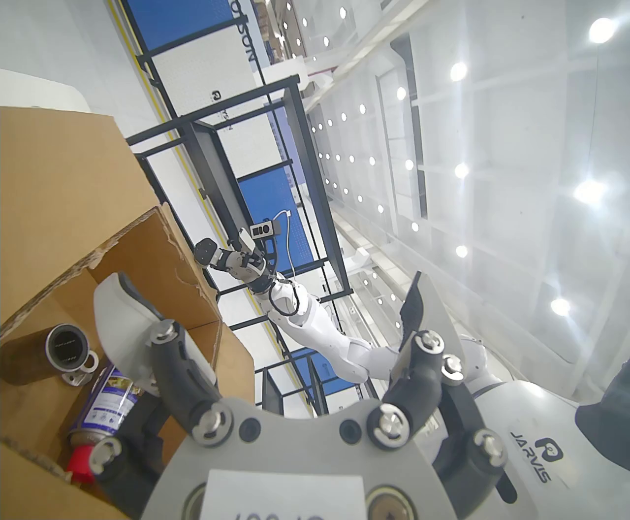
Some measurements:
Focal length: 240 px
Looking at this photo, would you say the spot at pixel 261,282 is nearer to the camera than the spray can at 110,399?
no
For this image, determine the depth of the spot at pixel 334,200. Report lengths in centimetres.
Its depth is about 690.2 cm.
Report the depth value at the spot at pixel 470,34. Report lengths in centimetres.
Depth: 305.4 cm.
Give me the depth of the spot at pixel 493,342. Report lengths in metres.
It's about 4.593 m away.
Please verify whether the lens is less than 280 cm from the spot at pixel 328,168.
no
